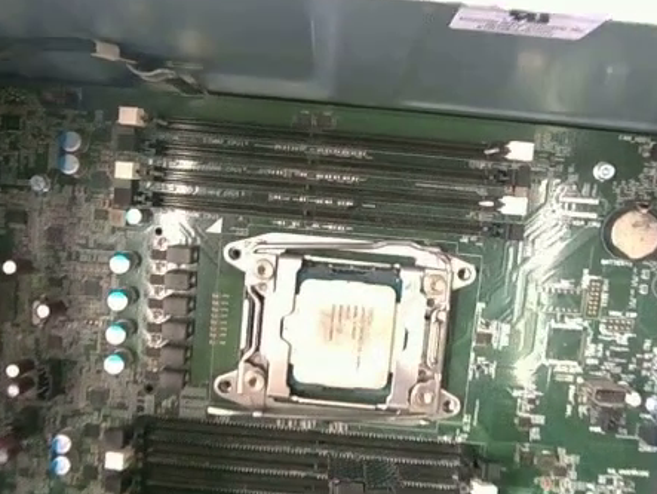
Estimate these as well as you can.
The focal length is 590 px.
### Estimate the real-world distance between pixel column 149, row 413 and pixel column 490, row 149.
180 mm

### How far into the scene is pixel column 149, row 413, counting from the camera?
250 mm

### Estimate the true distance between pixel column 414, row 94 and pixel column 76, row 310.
164 mm

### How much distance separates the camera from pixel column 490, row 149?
237 mm

